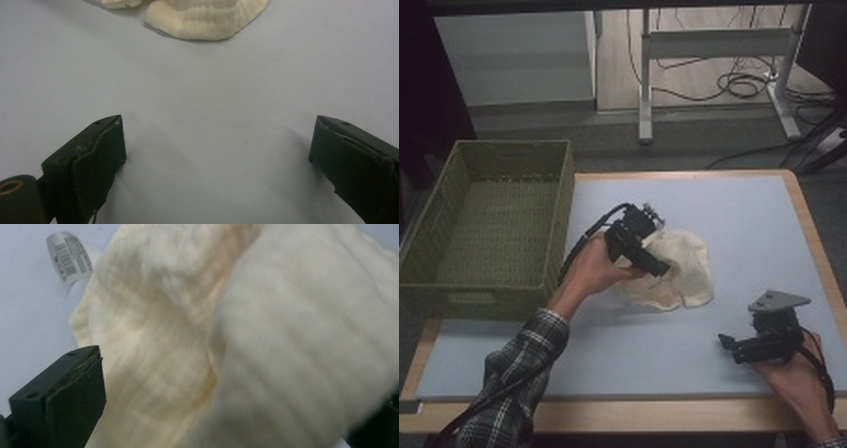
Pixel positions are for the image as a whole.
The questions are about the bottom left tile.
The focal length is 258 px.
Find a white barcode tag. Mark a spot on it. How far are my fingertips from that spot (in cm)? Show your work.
Where the fingertips would meet: pixel (214, 371), depth: about 11.2 cm
White barcode tag: pixel (68, 256), depth: about 17.6 cm
Forward = object depth - fingertip depth = 17.6 - 11.2 = 6.4 cm
Right of the fingertips: about -9.5 cm
Down from the fingertips: about -7.8 cm
Total distance = sqrt(forward^2 + right^2 + down^2) = sqrt(6.4^2 + (-9.5)^2 + (-7.8)^2) = 13.9 cm
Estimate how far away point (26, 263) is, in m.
0.173
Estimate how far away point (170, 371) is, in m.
0.149
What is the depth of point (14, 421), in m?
0.069
